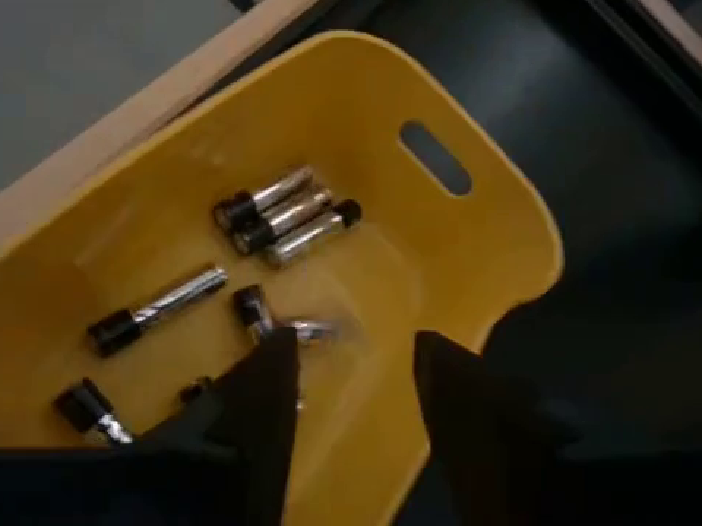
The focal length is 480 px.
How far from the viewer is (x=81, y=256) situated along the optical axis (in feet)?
0.354

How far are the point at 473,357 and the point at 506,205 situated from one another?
0.085 metres

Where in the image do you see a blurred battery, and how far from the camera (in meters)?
(310, 333), 0.165 meters

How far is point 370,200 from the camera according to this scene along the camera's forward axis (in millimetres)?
187

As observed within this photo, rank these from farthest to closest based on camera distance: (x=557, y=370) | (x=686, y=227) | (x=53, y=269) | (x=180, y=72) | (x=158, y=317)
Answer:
(x=686, y=227), (x=557, y=370), (x=180, y=72), (x=158, y=317), (x=53, y=269)

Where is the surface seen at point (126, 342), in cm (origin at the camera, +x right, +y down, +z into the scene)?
(-6.5, 2.3, 13.2)

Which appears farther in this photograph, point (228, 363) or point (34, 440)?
point (228, 363)

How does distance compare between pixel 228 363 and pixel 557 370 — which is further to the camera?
pixel 557 370

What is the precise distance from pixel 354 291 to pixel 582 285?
0.144 m

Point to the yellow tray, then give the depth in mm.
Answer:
(483, 190), 164 mm

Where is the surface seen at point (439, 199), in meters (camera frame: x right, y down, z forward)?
(0.032, -0.023, 0.175)

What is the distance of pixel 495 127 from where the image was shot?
27.0 cm

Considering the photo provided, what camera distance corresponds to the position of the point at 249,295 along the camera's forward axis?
0.154 metres

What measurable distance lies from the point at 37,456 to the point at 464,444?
66 millimetres

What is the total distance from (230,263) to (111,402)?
0.187 ft

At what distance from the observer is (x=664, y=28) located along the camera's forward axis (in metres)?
0.391

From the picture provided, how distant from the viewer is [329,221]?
178 millimetres

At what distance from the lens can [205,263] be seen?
155 mm

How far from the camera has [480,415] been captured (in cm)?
7.4
